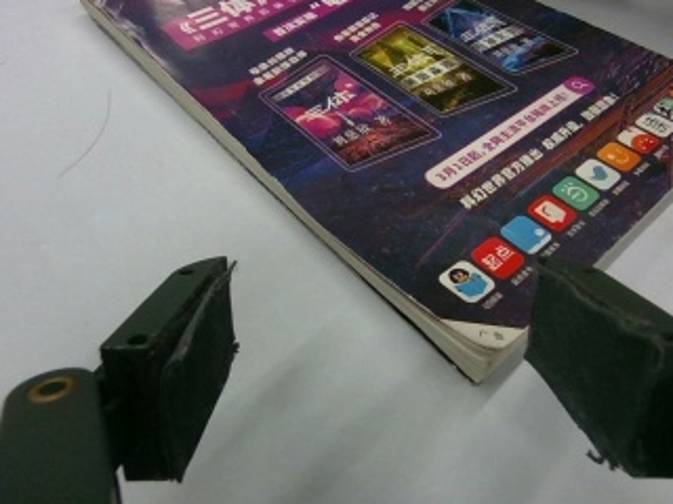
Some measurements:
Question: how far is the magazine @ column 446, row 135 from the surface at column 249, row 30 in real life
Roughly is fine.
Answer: 11cm

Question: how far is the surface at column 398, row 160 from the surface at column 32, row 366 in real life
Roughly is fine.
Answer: 13cm

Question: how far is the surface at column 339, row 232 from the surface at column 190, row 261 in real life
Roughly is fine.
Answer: 5cm

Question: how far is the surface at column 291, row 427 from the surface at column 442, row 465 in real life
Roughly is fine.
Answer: 4cm

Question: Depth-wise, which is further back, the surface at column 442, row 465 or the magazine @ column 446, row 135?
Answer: the magazine @ column 446, row 135

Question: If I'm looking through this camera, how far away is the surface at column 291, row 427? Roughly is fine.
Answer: 12cm

